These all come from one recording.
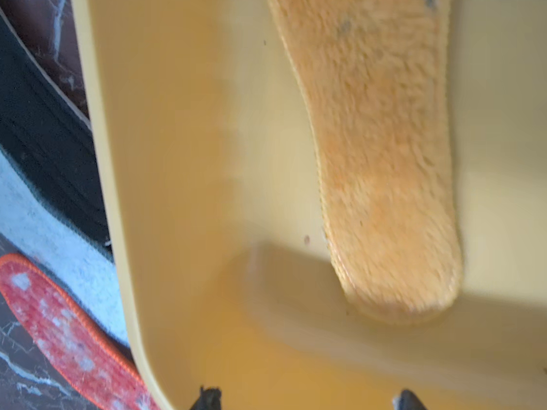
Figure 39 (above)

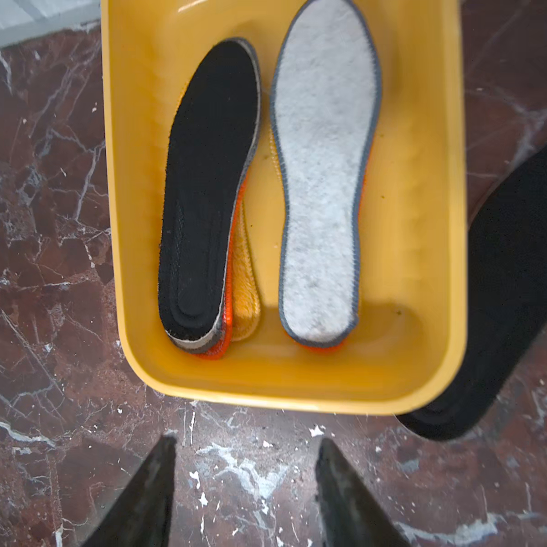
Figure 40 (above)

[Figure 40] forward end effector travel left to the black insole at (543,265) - 13 centimeters
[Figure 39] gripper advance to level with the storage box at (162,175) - 6 centimeters
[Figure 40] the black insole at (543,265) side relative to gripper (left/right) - right
